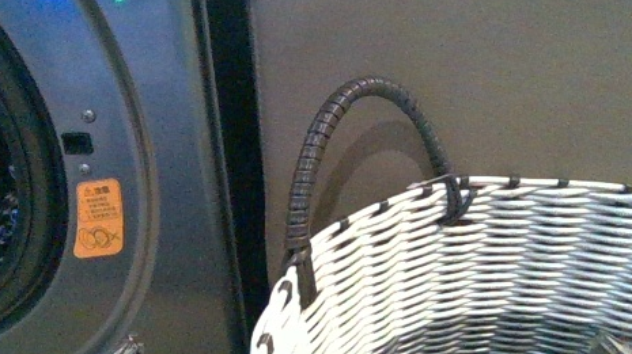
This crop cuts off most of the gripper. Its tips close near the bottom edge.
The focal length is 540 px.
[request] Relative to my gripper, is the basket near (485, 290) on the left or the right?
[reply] Looks like right.
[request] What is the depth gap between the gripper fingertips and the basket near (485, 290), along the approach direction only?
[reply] About 25.5 centimeters.
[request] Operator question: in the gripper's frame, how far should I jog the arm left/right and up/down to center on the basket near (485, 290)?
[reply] Move the gripper 12.6 centimeters to the right and 17.6 centimeters down.
